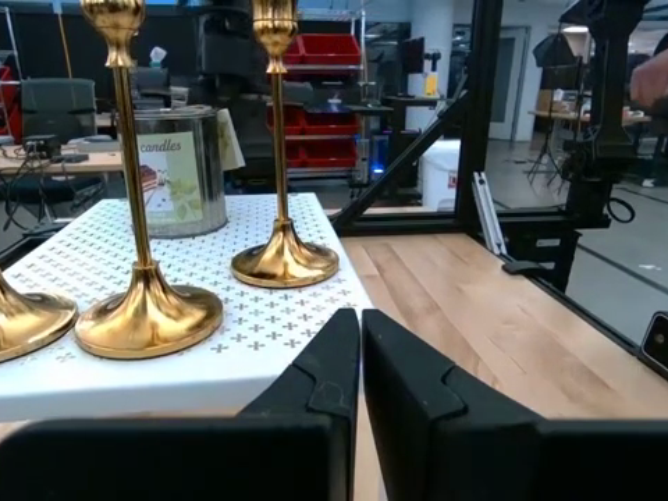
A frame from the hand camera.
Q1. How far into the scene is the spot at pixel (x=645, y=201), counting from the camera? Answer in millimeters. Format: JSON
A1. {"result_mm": 4339}

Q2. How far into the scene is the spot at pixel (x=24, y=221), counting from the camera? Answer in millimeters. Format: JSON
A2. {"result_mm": 2532}

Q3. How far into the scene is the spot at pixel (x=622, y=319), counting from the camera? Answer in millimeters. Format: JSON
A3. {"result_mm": 2181}

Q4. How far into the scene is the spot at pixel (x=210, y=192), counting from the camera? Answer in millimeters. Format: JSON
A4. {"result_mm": 328}

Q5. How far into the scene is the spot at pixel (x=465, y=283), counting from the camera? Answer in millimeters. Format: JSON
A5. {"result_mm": 603}

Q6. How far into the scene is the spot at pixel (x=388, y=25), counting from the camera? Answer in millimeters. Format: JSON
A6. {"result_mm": 4189}

